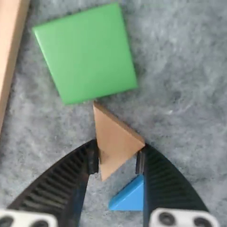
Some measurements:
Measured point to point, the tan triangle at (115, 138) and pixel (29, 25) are 2.6 in apart.
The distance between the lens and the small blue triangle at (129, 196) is 5.1 in.
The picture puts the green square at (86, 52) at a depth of 3.7 in.
